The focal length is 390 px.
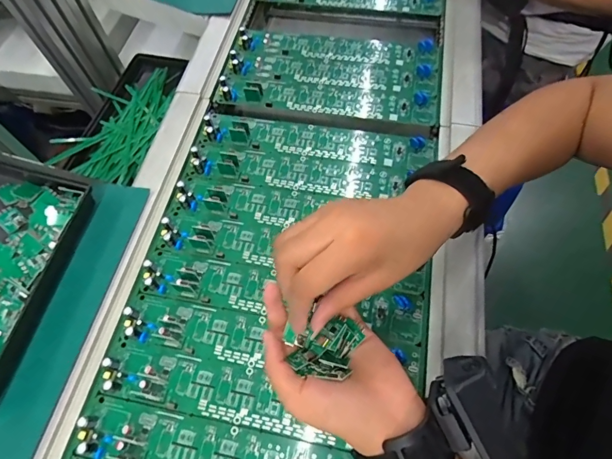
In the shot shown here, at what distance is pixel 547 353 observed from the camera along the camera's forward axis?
45.7 centimetres

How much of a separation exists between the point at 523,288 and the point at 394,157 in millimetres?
339

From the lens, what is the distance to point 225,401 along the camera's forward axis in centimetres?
33.9

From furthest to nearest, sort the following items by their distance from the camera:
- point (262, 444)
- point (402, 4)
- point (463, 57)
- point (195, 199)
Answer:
point (402, 4) > point (463, 57) > point (195, 199) > point (262, 444)

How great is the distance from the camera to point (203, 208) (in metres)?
0.43

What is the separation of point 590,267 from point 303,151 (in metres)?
0.44

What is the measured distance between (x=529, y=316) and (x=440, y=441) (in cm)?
46.2

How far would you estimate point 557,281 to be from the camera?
1.896ft

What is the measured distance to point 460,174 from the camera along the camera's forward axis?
27.7 centimetres

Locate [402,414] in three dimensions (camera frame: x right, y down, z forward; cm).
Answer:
(6.2, 11.8, 24.6)

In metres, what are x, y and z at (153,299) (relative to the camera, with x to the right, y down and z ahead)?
(-0.152, 0.069, 0.385)

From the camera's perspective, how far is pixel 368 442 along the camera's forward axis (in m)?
0.24

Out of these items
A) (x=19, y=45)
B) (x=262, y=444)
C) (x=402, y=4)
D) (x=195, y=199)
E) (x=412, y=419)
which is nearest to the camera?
(x=412, y=419)

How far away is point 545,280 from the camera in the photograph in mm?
589

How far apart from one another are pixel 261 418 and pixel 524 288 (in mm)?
477

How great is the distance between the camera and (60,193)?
1.328 ft

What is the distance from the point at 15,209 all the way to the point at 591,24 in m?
0.90

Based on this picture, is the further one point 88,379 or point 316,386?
point 88,379

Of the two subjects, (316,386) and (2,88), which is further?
(2,88)

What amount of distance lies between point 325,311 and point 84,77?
0.67m

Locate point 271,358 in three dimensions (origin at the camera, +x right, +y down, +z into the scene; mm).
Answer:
(-24, 90, 268)

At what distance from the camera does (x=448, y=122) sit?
0.46 metres

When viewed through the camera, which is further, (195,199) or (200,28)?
(200,28)
